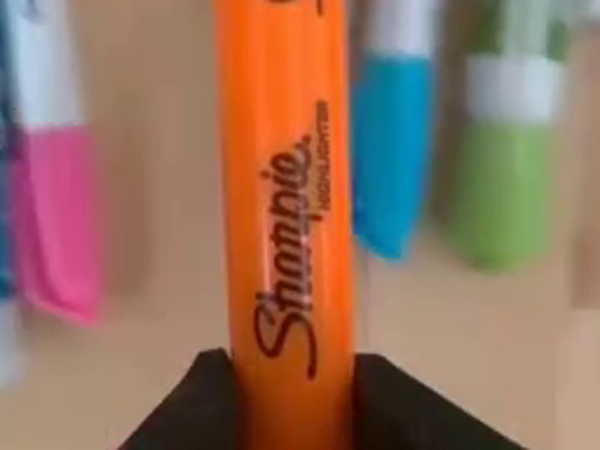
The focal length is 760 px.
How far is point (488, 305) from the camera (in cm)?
16.0
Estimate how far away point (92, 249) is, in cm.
14.1
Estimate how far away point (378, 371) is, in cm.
9.9
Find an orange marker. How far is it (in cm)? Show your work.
Pixel: (284, 223)
Edge pixels: (226, 245), (351, 241)
Apparent span = √((351 − 226)² + (245 − 241)²) = 125 px
Physical span ≈ 1.6 cm
Distance from the camera = focal length × physical span / apparent span = 760 × 1.6 / 125 = 9.7 cm
